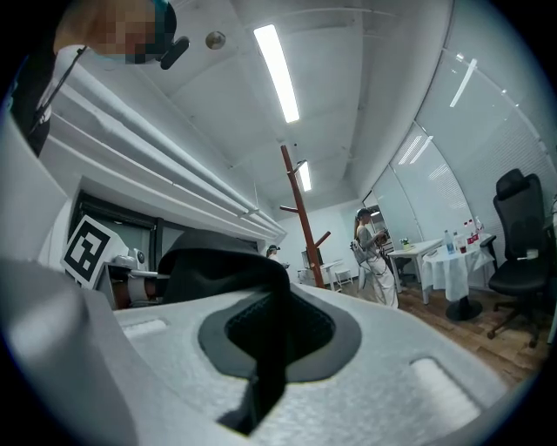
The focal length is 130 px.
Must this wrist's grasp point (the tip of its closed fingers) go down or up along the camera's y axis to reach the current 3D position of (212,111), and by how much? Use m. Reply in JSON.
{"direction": "up", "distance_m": 1.768}

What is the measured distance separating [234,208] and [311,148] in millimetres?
2343

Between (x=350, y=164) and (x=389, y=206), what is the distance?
79.03 inches

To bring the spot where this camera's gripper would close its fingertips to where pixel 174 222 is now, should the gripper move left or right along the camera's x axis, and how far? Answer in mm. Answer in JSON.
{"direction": "left", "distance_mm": 1441}

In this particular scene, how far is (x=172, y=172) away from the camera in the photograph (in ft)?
3.336

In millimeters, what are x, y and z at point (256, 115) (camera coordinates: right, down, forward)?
(-411, -1773, 1884)

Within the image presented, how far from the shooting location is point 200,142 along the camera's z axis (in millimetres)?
1835

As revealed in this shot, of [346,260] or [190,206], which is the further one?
[346,260]

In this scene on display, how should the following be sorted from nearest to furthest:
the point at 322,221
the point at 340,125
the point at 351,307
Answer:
the point at 351,307
the point at 340,125
the point at 322,221

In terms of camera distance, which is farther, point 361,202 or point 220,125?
point 361,202

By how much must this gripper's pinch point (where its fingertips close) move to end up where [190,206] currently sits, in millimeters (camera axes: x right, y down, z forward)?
(-1194, -220, 1442)

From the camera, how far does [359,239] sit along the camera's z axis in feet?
6.294

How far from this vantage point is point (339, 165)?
3724 millimetres

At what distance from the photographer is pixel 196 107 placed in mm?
1450

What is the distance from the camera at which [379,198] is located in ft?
9.607

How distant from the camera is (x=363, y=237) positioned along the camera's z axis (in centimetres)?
184.3

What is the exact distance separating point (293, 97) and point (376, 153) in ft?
7.660

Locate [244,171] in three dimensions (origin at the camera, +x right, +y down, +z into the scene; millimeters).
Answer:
(-876, -1194, 3087)

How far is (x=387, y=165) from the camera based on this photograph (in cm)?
219.8

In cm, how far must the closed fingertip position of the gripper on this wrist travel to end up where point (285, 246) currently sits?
450.4

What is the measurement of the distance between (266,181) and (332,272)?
3.450 metres

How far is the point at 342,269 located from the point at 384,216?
79.86 inches

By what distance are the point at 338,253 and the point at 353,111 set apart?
3876 mm

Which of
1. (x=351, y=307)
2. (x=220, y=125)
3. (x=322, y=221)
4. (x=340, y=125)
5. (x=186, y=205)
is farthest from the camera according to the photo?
(x=322, y=221)

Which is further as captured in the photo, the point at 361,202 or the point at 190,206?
the point at 361,202

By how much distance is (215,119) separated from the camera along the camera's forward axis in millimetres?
1750

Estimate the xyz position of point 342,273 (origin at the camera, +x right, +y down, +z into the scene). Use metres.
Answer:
(1.952, 1.718, 3.744)
